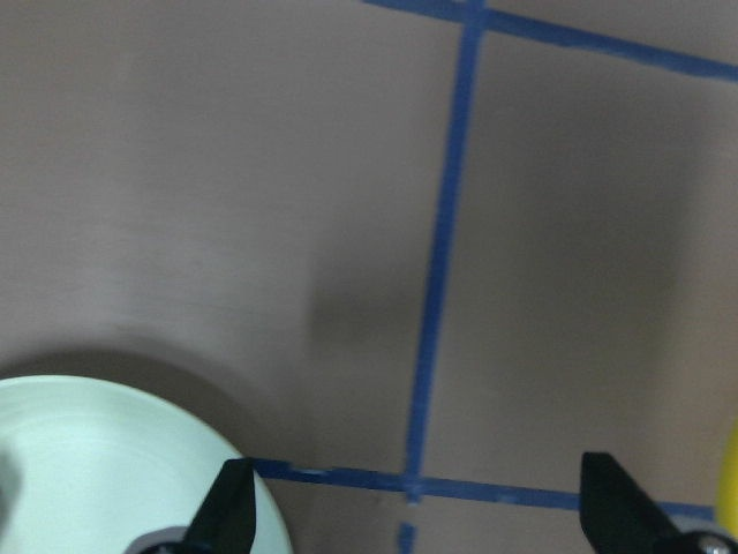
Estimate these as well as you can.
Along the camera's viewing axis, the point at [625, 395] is 287mm out.
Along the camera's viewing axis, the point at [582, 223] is 274mm out.
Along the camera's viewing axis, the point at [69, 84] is 242mm out.
